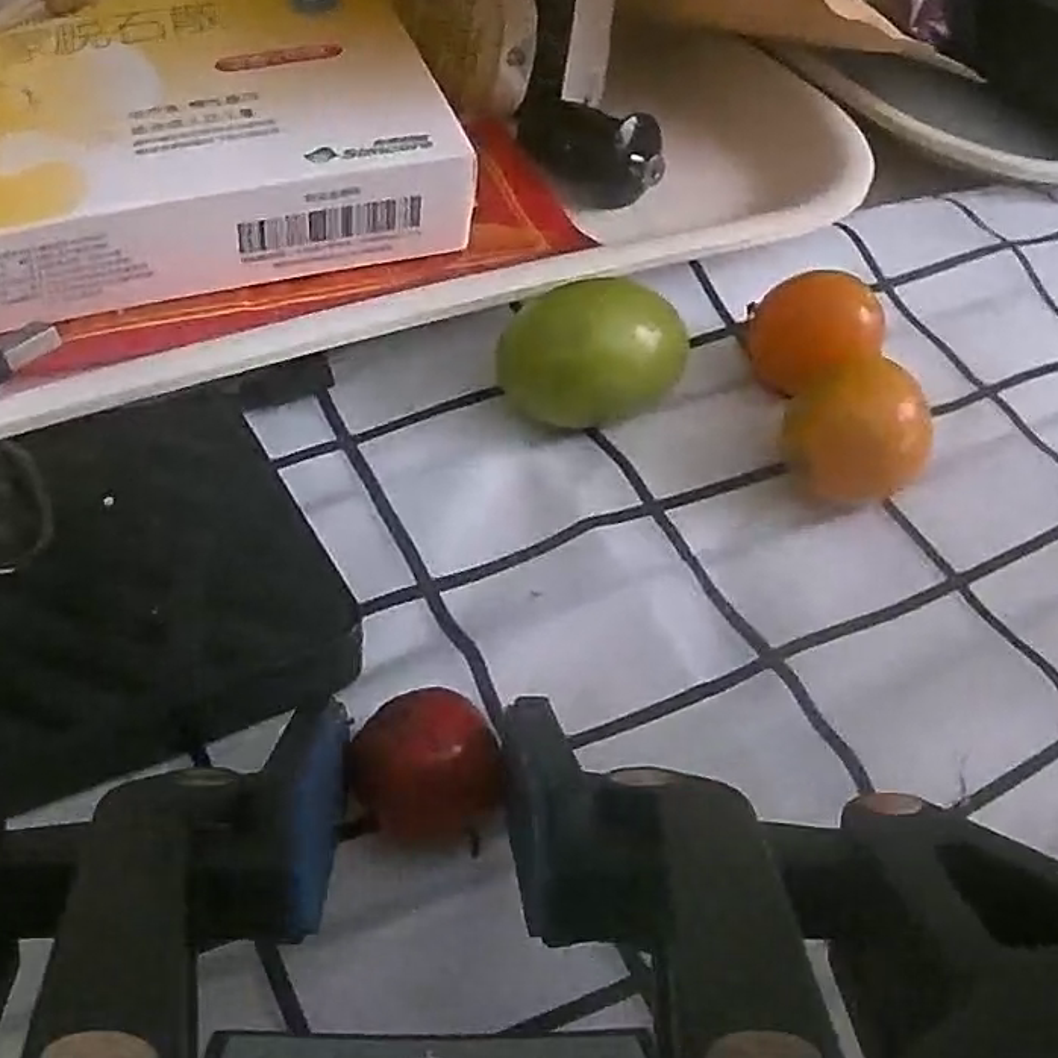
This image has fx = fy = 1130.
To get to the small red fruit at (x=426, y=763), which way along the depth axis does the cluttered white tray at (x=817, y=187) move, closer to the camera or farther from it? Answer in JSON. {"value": "closer"}
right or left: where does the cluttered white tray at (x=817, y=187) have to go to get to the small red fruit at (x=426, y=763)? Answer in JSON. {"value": "left"}
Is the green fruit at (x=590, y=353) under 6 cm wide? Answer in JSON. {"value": true}
